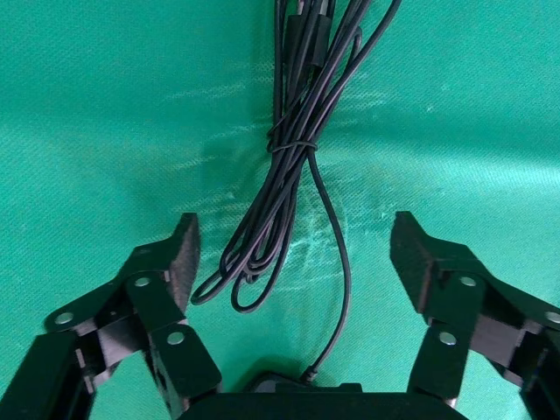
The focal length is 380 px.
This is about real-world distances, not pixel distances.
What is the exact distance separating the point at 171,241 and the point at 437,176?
12.5cm

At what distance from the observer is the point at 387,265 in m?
0.188

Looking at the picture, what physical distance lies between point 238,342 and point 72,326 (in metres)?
0.101

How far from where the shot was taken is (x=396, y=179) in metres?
0.176

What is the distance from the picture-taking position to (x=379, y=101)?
0.164 metres

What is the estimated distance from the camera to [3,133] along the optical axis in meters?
0.139

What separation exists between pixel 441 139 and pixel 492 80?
0.112 ft

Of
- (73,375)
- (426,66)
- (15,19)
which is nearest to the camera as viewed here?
(73,375)

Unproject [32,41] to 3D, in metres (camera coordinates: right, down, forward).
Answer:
(-0.088, -0.060, 0.133)

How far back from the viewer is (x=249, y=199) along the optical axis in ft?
0.540

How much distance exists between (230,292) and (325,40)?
11.4 centimetres

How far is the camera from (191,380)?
3.00 inches

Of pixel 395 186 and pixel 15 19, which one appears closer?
pixel 15 19

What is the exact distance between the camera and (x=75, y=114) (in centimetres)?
14.2

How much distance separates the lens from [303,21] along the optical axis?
14.2 centimetres

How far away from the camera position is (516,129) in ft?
0.596

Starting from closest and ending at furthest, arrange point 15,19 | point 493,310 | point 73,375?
point 73,375, point 493,310, point 15,19

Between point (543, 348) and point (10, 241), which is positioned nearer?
point (543, 348)

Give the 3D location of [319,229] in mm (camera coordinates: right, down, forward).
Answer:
(18, 9, 175)

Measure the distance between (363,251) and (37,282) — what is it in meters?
0.144

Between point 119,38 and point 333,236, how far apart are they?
11.9 centimetres

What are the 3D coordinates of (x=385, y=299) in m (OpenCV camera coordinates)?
(0.053, 0.045, 0.193)

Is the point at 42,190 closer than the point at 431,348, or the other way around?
the point at 431,348
